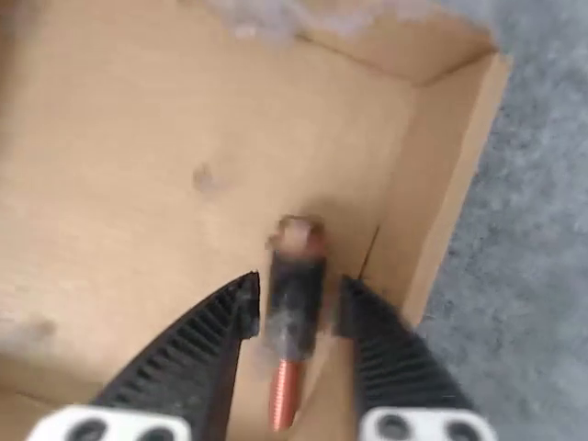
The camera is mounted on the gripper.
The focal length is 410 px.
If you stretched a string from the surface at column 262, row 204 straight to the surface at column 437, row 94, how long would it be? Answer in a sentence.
The surface at column 262, row 204 and the surface at column 437, row 94 are 76 mm apart.
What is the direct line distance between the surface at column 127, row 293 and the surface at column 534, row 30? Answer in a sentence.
The actual distance between the surface at column 127, row 293 and the surface at column 534, row 30 is close to 188 mm.
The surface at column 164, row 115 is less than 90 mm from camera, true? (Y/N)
N
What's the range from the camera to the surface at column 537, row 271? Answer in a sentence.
The surface at column 537, row 271 is at a depth of 161 mm.
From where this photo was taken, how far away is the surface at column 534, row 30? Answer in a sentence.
The distance from the camera to the surface at column 534, row 30 is 163 mm.
